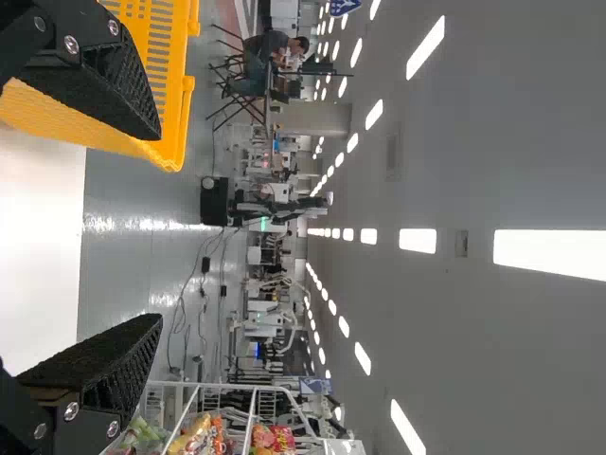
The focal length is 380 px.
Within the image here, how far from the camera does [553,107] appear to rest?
7.981 ft

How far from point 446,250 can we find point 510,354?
52.62 inches

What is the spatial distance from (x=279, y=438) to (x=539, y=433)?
180.1 centimetres

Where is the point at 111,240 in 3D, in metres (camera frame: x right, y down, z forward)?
(-1.186, 0.091, 2.246)

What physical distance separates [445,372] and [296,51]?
4226mm

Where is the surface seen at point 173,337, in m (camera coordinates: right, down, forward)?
(-1.299, 1.099, 3.620)

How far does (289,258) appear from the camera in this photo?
32.952ft

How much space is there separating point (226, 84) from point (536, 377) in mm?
4408

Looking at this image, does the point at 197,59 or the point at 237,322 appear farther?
the point at 237,322

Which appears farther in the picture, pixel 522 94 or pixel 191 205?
pixel 191 205

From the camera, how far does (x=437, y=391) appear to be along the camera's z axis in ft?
12.88

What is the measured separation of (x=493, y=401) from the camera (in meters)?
2.91

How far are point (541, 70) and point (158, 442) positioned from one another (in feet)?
10.56

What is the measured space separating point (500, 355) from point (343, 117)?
22.130 ft

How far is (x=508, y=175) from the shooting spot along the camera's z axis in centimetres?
287.4

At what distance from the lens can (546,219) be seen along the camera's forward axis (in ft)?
8.00

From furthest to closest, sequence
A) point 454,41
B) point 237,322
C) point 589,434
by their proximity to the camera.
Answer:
1. point 237,322
2. point 454,41
3. point 589,434

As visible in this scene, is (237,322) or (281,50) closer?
(281,50)

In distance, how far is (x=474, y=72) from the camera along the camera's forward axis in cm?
345.9

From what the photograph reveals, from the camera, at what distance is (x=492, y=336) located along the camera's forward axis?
2.98 meters

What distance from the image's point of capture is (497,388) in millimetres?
2872

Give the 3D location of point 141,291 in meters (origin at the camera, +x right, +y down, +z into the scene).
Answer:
(-1.233, 0.493, 2.767)

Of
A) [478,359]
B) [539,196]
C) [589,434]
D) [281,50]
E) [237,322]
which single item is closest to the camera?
[589,434]
